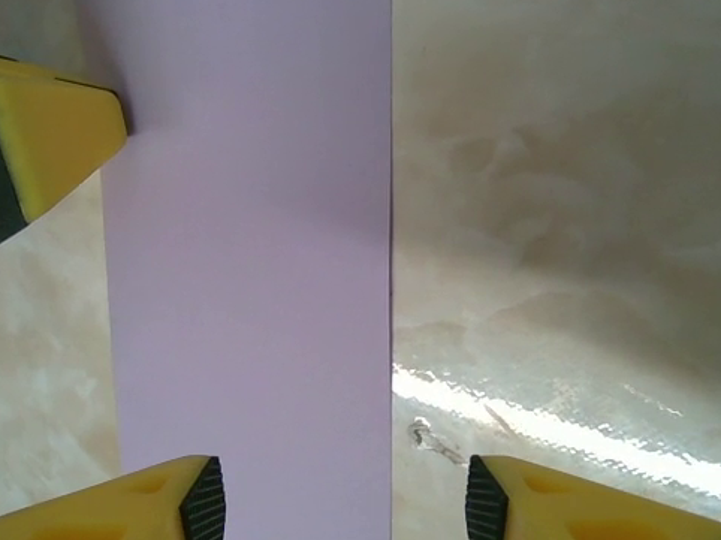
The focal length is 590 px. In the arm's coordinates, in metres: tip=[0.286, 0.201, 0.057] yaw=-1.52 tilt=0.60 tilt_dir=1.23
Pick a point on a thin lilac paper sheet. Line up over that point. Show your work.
Thin lilac paper sheet: pixel (234, 12)
Going straight down, the gripper lands at: (458, 378)
Error right in the picture: about -0.059 m
Error up in the picture: about 0.082 m
Picture right, in the arm's axes = (cos(yaw), sin(yaw)) = (cos(-1.52), sin(-1.52)) = (0.051, -0.999)
Picture up, in the arm's axes = (-sin(yaw), cos(yaw)) = (0.999, 0.051)
Move = error right * picture right + error up * picture up = -0.059 * (0.051, -0.999) + 0.082 * (0.999, 0.051) = (0.079, 0.063) m
New position = tip + move = (0.286, 0.201) + (0.079, 0.063) = (0.365, 0.264) m
Length of the move = sqrt(0.079^2 + 0.063^2) = 0.101 m
Lined up before moving (within 0.02 m)? 0.101 >= 0.02, so no
